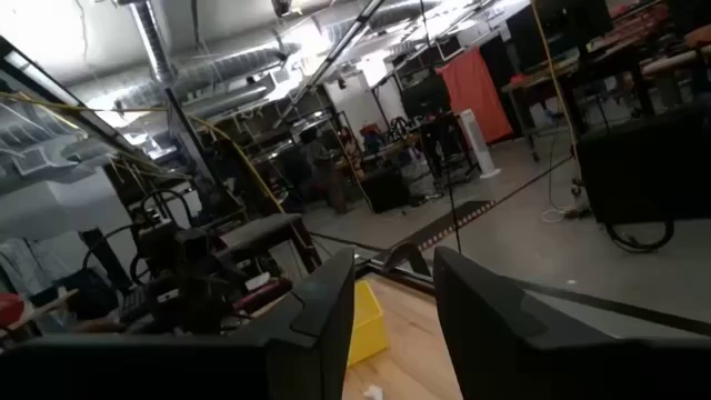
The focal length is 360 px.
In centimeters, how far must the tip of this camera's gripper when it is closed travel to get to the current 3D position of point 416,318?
49.1

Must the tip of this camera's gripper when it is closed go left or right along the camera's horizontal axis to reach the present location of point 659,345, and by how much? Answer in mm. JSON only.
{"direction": "right", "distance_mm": 19}

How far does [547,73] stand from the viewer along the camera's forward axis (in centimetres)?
260.1

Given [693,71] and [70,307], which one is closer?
[693,71]

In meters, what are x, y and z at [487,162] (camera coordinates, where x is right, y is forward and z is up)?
(1.595, 4.514, 0.484)

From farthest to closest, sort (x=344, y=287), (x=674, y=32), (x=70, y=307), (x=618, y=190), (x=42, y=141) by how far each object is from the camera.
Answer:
1. (x=42, y=141)
2. (x=70, y=307)
3. (x=674, y=32)
4. (x=618, y=190)
5. (x=344, y=287)

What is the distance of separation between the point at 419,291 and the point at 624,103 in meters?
3.617

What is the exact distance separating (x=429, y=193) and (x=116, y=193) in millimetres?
3979

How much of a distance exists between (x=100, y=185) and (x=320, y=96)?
10.295 feet

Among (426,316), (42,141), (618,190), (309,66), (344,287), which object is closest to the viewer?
(344,287)

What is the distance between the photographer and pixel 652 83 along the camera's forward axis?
2.589 m

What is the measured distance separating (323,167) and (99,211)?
9.378 feet

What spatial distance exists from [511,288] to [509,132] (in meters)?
5.090

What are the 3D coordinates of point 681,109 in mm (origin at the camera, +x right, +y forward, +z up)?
(1663, 1844, 475)

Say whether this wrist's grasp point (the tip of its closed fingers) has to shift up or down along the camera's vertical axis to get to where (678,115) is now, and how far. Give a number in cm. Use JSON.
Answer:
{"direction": "up", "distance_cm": 45.5}

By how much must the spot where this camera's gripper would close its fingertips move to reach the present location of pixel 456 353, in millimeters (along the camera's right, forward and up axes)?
(13, -21, -19)

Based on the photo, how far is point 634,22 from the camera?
238.1 centimetres

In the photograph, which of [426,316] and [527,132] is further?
[527,132]

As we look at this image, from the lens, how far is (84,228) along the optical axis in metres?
4.139

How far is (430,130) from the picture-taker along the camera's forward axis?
4670 millimetres

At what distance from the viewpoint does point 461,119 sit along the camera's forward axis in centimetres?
457.0

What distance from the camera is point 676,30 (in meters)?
2.335

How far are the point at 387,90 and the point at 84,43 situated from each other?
3661mm

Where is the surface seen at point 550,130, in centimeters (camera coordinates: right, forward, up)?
(232.5, 437.4, 86.4)

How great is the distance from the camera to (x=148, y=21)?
3.098m

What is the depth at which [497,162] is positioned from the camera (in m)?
4.957

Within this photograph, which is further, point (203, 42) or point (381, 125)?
point (381, 125)
